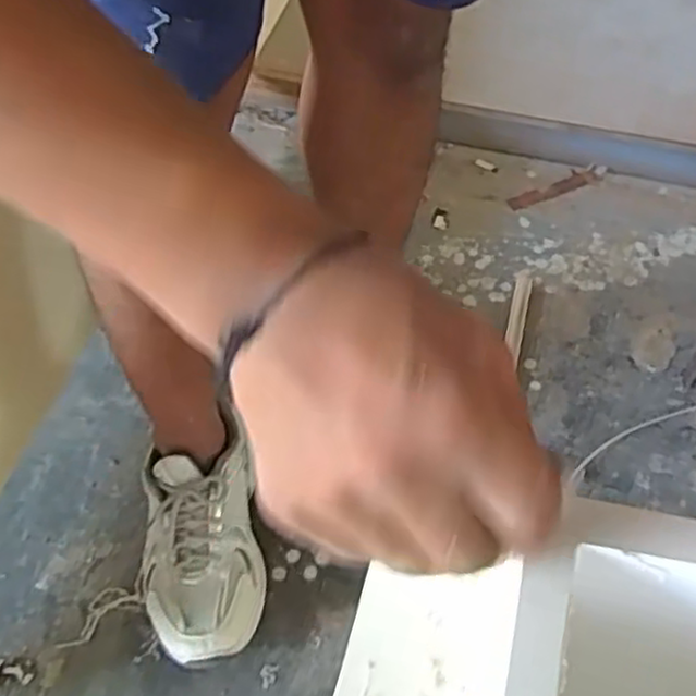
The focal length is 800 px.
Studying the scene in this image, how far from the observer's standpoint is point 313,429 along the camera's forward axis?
23.0 cm

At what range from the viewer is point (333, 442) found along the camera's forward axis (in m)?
0.22

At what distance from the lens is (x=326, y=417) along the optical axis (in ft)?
0.74

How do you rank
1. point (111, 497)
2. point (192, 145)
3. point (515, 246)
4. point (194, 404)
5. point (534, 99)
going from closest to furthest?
point (192, 145), point (194, 404), point (111, 497), point (515, 246), point (534, 99)

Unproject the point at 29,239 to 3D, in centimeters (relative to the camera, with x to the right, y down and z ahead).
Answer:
(-28.5, -9.8, 76.5)

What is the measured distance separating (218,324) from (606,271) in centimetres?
83.4

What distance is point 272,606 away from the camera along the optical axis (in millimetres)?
777

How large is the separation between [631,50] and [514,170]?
329 millimetres

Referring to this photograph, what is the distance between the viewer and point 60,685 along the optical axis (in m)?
0.75

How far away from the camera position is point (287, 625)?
76.9 centimetres

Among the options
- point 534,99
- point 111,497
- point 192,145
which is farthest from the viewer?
point 534,99

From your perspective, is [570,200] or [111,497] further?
[570,200]

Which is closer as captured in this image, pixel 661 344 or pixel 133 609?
pixel 133 609

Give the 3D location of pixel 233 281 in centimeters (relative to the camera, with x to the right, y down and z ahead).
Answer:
(-3.3, -2.0, 24.4)

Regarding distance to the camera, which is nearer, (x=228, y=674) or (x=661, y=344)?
(x=228, y=674)

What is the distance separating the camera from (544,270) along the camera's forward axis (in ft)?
3.29

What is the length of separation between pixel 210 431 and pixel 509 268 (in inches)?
17.86

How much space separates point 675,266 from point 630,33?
1.565 ft

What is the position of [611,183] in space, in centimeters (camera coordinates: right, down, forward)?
(37.1, -23.1, 109.0)

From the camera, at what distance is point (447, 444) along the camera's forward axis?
0.21 metres

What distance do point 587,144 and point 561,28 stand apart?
288mm

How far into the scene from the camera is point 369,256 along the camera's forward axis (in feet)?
0.81

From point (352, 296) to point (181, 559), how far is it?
558 millimetres
